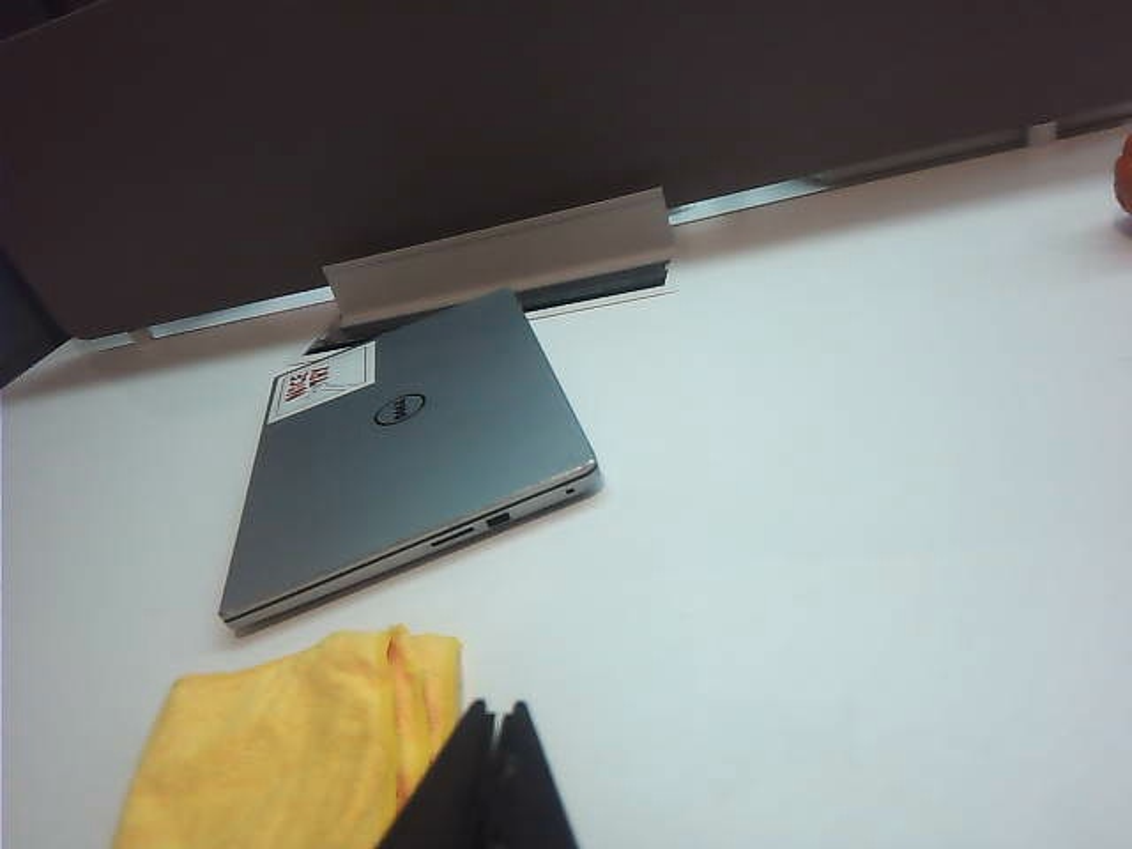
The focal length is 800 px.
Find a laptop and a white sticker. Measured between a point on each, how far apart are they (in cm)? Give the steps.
Laptop: at (434, 434), depth ≈ 54.4 cm
White sticker: at (344, 372), depth ≈ 68.5 cm
Gap across the image ≈ 11.3 cm
Depth gap = 68.5 − 54.4 = 14.1 cm
Distance = √(gap across the image² + depth gap²) = √(11.3² + 14.1²) = 18.1 cm
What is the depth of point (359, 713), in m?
0.35
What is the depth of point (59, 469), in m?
0.74
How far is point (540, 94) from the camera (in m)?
0.71
